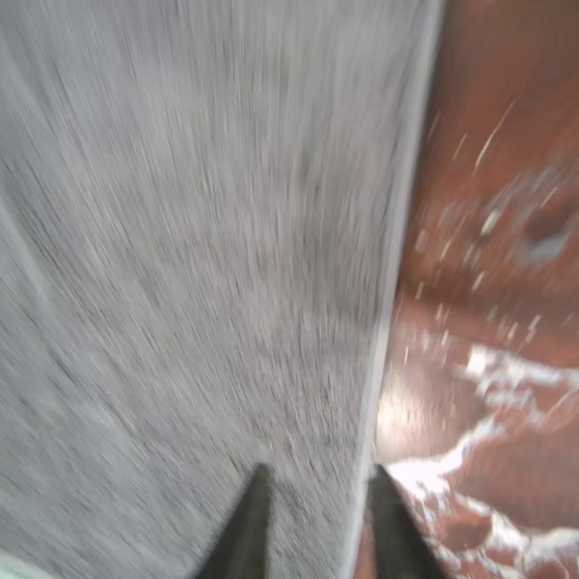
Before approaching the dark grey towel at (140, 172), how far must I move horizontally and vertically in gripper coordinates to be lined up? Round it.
To line the gripper up with the dark grey towel at (140, 172) in its own frame, it should move 10 centimeters left and 6 centimeters up.

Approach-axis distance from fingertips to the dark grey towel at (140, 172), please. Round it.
The dark grey towel at (140, 172) is 13 centimeters ahead.

